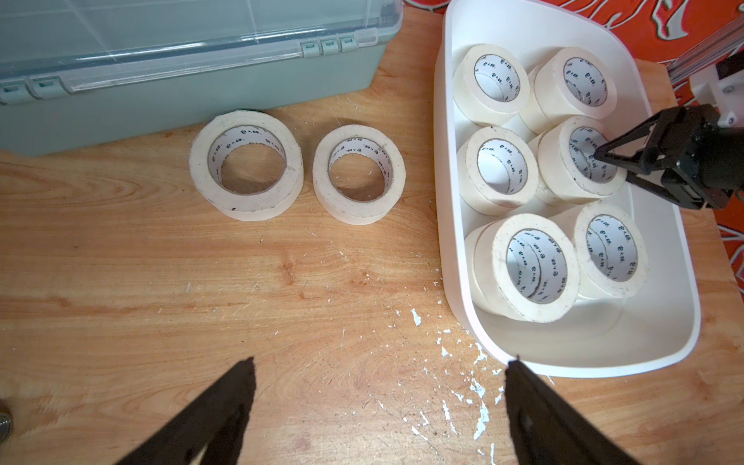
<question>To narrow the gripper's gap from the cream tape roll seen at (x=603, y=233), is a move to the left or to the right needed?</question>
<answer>right</answer>
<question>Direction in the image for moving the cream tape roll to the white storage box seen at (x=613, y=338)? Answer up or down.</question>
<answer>down</answer>
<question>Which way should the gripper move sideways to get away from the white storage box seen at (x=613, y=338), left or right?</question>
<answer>left</answer>
